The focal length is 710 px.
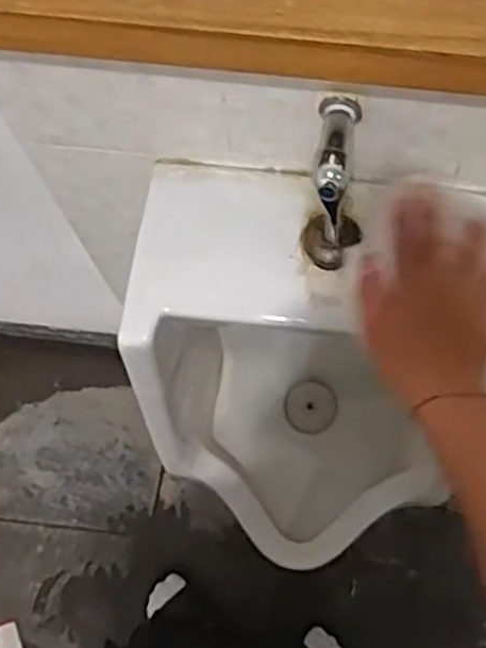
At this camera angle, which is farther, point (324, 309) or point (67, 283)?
point (67, 283)

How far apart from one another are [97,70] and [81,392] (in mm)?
1172

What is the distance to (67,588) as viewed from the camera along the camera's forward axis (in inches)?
58.21

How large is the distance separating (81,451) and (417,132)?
119.8 cm

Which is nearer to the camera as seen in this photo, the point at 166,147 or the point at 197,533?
the point at 166,147

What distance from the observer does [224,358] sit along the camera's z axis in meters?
0.985

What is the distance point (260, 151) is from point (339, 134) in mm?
105

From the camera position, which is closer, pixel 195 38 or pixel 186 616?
pixel 195 38

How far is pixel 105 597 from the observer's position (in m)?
1.464

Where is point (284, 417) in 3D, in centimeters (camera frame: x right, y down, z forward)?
(6.1, 12.9, 102.2)

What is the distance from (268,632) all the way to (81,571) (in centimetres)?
38.5

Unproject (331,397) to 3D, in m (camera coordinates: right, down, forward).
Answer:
(0.130, 0.103, 1.032)

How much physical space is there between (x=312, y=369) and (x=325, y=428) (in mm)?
84

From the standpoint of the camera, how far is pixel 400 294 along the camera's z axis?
0.535 m

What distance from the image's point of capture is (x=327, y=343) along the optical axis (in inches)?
40.74

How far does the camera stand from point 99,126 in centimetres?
61.4

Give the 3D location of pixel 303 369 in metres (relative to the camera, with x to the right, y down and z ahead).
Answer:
(0.090, 0.063, 1.032)

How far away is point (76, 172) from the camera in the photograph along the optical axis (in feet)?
2.387

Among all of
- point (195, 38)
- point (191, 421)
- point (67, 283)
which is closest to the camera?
point (195, 38)

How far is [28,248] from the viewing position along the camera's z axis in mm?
1548

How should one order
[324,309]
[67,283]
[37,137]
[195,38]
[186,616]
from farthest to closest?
[67,283], [186,616], [37,137], [324,309], [195,38]

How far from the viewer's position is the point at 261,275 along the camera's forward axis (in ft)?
1.931

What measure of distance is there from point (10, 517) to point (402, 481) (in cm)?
94.1
